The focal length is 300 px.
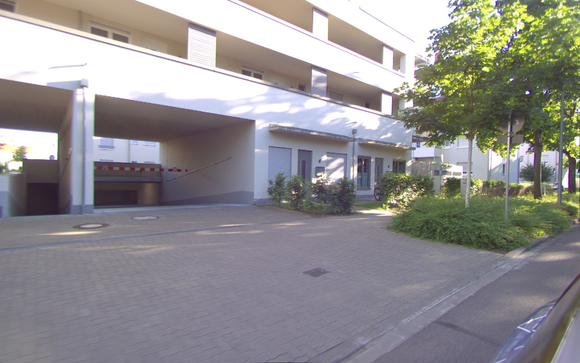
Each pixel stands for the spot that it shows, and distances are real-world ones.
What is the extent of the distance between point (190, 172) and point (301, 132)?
8.33m

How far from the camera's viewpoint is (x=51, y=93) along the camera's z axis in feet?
31.3

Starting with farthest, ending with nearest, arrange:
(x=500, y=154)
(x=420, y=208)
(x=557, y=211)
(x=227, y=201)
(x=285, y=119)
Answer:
(x=500, y=154), (x=227, y=201), (x=285, y=119), (x=557, y=211), (x=420, y=208)

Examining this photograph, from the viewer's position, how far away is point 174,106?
437 inches

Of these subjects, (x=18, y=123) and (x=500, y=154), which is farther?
(x=500, y=154)

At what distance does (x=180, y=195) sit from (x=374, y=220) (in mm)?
14606

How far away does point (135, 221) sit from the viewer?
318 inches

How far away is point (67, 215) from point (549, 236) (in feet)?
43.1

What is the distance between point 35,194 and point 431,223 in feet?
97.1

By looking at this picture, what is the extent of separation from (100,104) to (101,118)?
346 centimetres

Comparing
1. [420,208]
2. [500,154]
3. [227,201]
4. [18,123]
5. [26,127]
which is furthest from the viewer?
[500,154]

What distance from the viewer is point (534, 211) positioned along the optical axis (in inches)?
364

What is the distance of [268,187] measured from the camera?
1348cm

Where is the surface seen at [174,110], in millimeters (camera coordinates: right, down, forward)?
(-4455, -2578, 11918)

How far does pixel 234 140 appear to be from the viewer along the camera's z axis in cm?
1463

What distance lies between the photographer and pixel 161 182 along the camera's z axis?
923 inches

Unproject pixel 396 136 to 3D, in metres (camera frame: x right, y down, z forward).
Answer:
(7.42, -2.65, 20.18)

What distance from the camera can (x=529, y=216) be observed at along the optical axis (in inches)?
319

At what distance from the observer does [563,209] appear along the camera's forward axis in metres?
11.1

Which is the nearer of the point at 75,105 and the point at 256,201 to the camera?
the point at 75,105

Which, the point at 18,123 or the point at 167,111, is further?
the point at 18,123

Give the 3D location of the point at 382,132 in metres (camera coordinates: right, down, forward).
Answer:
(6.20, -2.81, 19.17)

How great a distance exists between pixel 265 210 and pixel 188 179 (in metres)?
9.98
